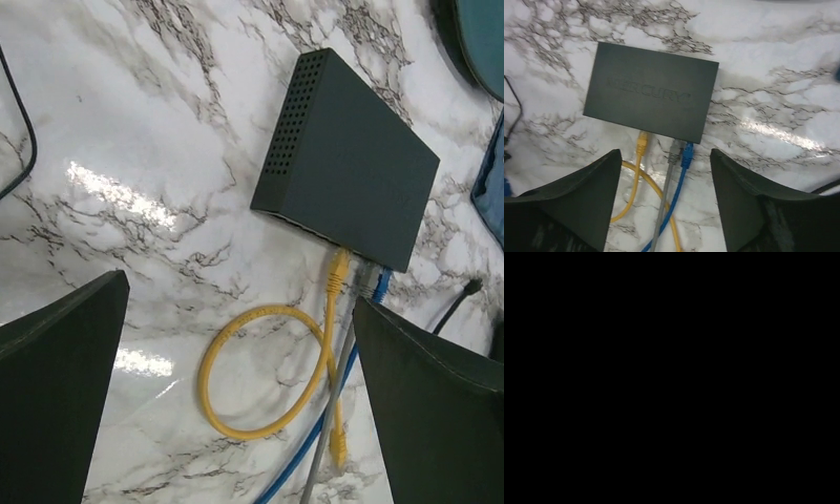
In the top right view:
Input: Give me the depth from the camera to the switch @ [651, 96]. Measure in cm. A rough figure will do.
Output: ~25 centimetres
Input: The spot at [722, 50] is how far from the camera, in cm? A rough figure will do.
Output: ~26 centimetres
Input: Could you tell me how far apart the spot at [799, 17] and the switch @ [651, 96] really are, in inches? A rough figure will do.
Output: ~8 inches
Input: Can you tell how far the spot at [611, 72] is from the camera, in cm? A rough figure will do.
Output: ~26 centimetres
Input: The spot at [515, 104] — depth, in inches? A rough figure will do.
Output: ~12 inches
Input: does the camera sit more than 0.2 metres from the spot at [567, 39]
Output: yes
